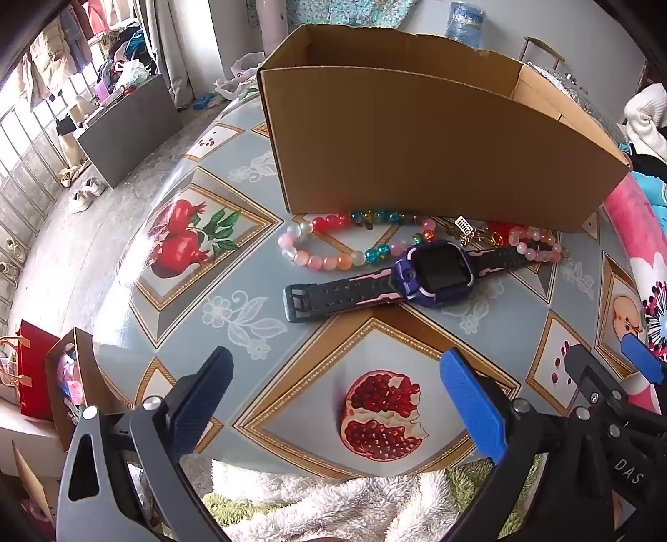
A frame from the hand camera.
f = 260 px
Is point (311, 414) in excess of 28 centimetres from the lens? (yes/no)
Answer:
no
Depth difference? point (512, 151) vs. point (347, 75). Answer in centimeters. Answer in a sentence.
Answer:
From the viewpoint, point (512, 151) is farther than point (347, 75) by approximately 2.9 centimetres.
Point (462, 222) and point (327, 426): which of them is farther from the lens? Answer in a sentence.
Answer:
Of the two, point (462, 222) and point (327, 426), the farther is point (462, 222).
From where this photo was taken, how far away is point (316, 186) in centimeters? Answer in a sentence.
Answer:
In this image, the depth of point (316, 186) is roughly 16.3 centimetres.
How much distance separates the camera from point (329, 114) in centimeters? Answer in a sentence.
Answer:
The distance between the lens and point (329, 114) is 11.2 centimetres.
